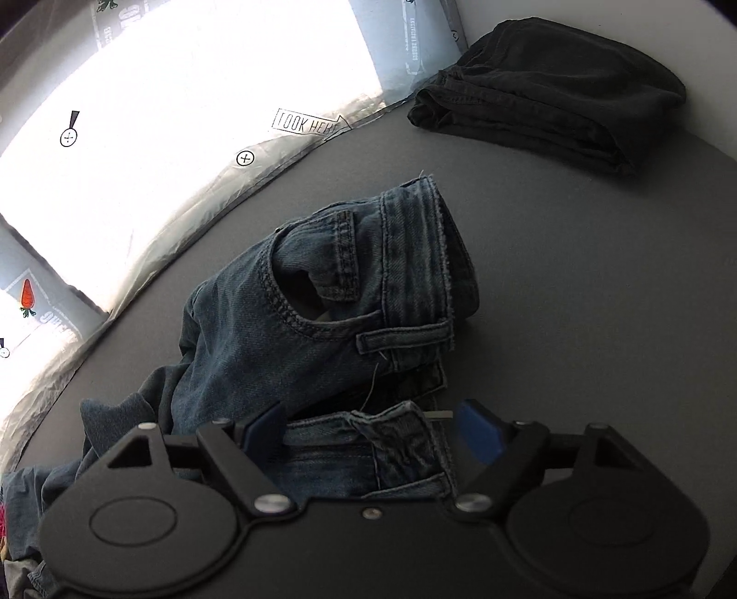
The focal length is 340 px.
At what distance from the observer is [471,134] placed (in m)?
0.377

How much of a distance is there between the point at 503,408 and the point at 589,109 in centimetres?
28.2

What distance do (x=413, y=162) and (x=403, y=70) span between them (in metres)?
0.261

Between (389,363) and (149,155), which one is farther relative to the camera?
(149,155)

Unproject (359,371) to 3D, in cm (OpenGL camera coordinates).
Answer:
(-1.0, -3.1, -19.7)

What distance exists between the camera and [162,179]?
1.312ft

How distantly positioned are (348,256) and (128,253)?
1.440 ft

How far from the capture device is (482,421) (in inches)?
4.13

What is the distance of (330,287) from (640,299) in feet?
0.702

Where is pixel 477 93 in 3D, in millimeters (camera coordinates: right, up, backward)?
(122, 270, -334)

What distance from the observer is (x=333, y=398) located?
206 mm

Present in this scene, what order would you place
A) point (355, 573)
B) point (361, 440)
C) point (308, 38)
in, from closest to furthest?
point (355, 573), point (361, 440), point (308, 38)

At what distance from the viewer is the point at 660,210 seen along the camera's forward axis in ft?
0.720

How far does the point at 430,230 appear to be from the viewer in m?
0.192

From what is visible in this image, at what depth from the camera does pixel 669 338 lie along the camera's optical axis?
16.5cm

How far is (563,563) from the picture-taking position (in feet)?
0.119

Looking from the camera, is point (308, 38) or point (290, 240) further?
point (308, 38)

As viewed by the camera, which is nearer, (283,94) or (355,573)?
(355,573)

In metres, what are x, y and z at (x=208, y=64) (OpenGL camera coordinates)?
(-0.232, 0.351, -0.332)

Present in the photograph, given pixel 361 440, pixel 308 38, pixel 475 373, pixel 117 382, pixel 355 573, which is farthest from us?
pixel 308 38

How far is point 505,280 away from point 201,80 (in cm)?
46.7

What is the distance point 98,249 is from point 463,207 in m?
0.509

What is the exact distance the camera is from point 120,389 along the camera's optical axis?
329 mm
